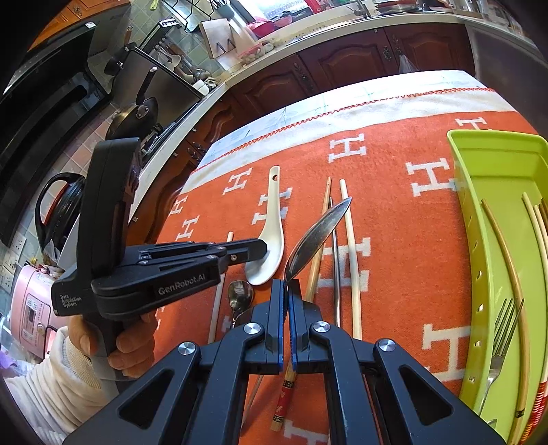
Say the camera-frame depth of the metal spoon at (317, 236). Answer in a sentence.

Relative to the camera, the metal spoon at (317, 236) sits at a depth of 12.2 cm.

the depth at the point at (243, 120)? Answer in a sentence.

From the lens, the point at (243, 120) is about 84.3 cm away.

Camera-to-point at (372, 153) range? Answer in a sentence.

The camera's distance to the point at (372, 153) comes out to 20.1 cm.

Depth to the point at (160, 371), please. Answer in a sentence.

The point at (160, 371) lies at roughly 5.1 cm from the camera.

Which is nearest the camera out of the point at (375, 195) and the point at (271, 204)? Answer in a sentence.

Between the point at (375, 195) and the point at (271, 204), the one that comes first in depth is the point at (375, 195).

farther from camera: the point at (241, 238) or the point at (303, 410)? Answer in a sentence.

As for the point at (241, 238) and the point at (303, 410), the farther away is the point at (241, 238).

